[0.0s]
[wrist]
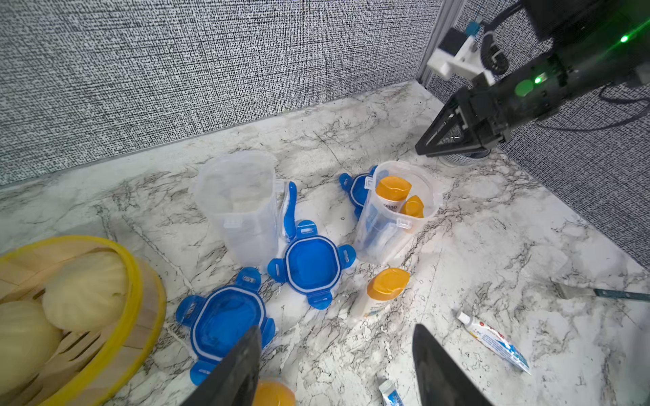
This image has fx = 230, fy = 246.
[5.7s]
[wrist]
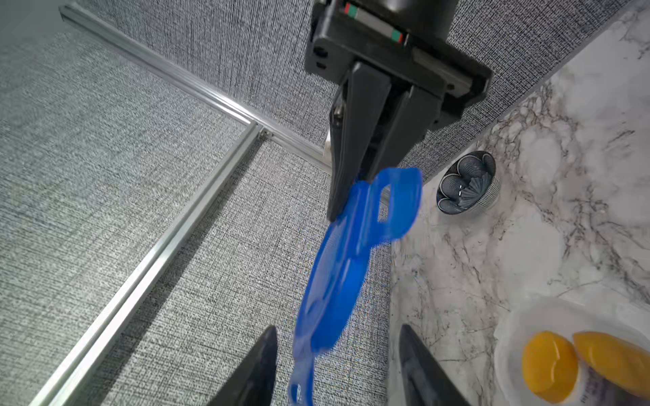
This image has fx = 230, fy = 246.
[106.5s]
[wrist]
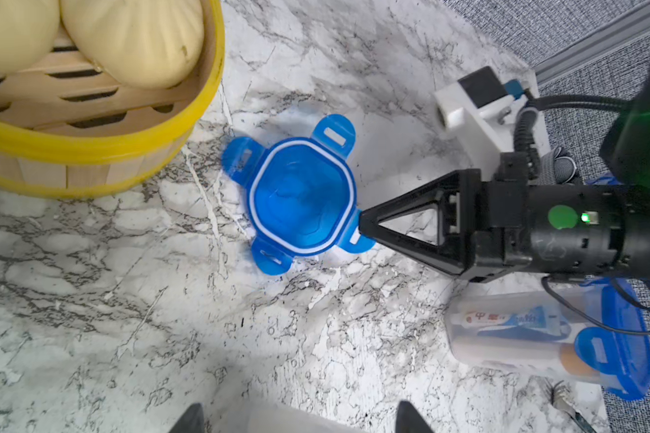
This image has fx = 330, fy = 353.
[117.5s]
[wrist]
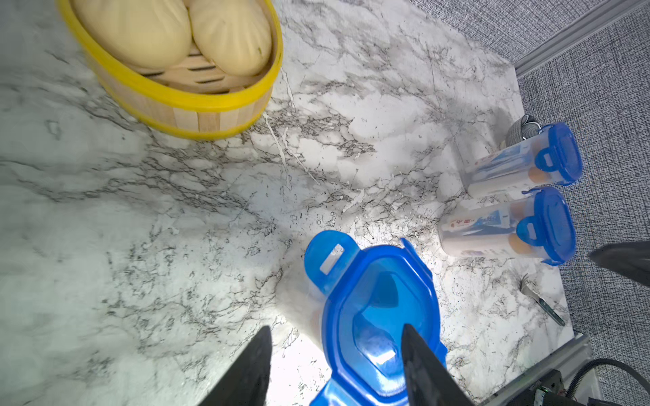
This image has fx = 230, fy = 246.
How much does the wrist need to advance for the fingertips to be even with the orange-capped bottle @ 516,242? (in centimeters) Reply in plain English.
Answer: The orange-capped bottle @ 516,242 is 16.9cm ahead.
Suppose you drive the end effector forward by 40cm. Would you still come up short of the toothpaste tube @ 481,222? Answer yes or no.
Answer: No.
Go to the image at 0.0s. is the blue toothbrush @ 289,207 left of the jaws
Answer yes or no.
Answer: Yes.
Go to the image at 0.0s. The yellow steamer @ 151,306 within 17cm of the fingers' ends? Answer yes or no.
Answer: No.
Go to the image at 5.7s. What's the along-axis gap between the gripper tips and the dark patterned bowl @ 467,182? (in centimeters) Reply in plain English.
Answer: Around 33.5cm forward.
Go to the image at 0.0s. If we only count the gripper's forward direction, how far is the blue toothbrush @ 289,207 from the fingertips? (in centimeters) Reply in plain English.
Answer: 26.3cm more.
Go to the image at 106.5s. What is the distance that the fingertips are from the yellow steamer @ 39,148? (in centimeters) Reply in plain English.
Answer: I'd put it at 13.6cm.
